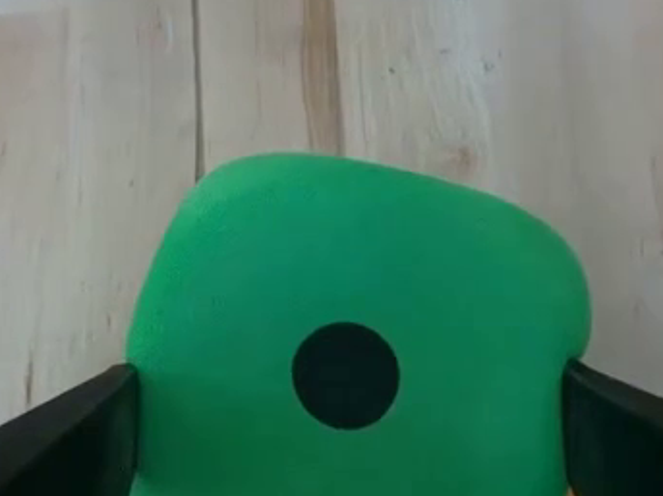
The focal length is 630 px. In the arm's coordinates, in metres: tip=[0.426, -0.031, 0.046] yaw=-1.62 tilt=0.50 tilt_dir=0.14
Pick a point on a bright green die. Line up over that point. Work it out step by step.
Bright green die: at (358, 332)
Spot straight below the gripper: (351, 386)
Offset right in the image ≈ 0.002 m
Offset up in the image ≈ 0.008 m
Image right, in the arm's axes = (cos(yaw), sin(yaw)) = (cos(-1.62), sin(-1.62)) = (-0.049, -0.999)
Image up, in the arm's axes = (-sin(yaw), cos(yaw)) = (0.999, -0.049)
Move = offset right * image right + offset up * image up = 0.002 * (-0.049, -0.999) + 0.008 * (0.999, -0.049) = (0.008, -0.002) m
Goal = tip + move = (0.426, -0.031) + (0.008, -0.002) = (0.434, -0.033) m
Length of the move = sqrt(0.008^2 + (-0.002)^2) = 0.008 m
Lined up before moving (within 0.02 m)? 0.008 < 0.02, so yes
